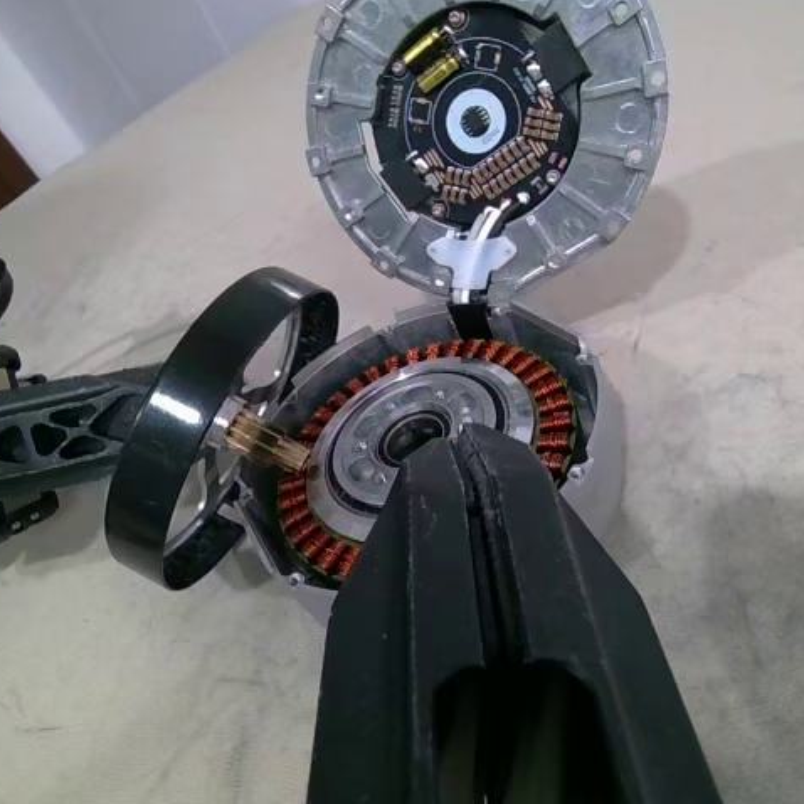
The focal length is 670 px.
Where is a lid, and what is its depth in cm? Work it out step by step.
Pixel: (485, 132)
Edge pixels: (308, 148), (660, 148)
Size in pixels = 660 - 308 = 352 px
Real size ~ 8.6 cm
Distance from the camera = focal length * real size / size in pixels = 670 * 8.6 / 352 = 16.4 cm
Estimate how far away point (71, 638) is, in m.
0.200
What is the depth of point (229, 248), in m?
0.359
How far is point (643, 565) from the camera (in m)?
0.140
